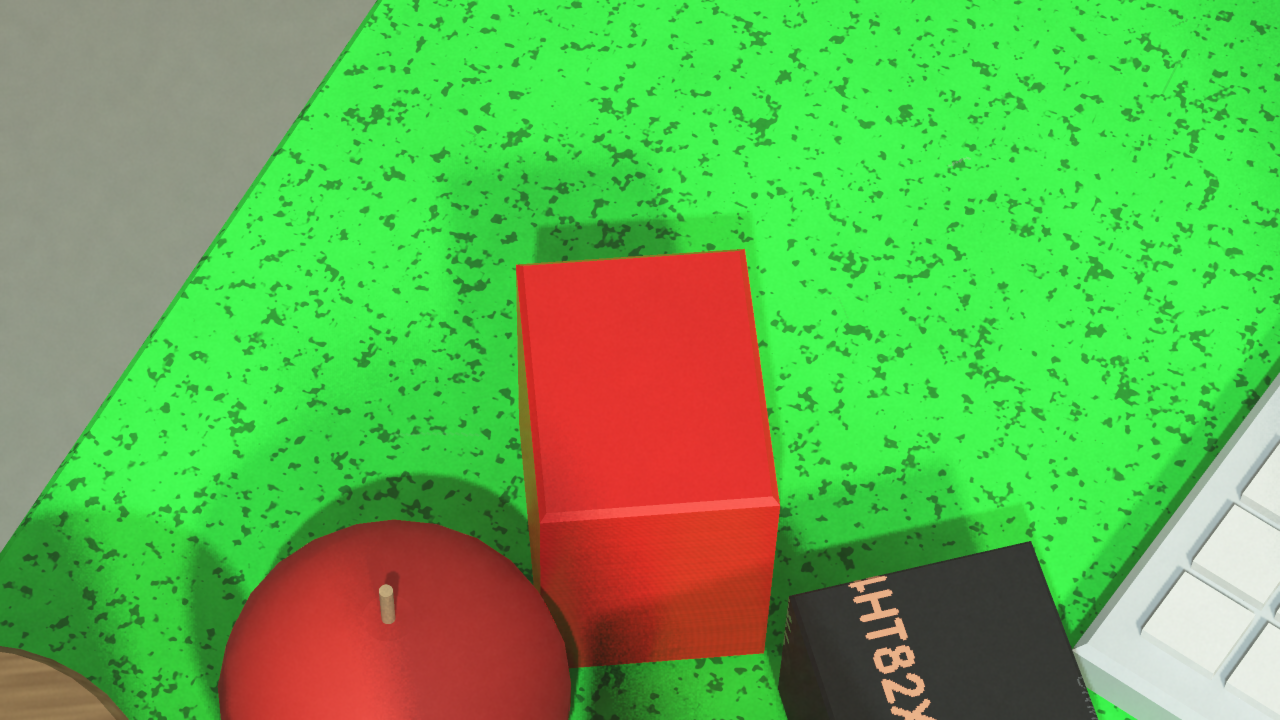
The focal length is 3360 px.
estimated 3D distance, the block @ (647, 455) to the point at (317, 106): 0.156m
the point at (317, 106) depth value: 0.737m
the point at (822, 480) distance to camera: 0.688m
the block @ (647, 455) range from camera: 0.620m
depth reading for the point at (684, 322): 0.635m
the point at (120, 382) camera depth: 0.698m
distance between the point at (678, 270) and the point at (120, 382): 0.130m
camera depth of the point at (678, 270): 0.642m
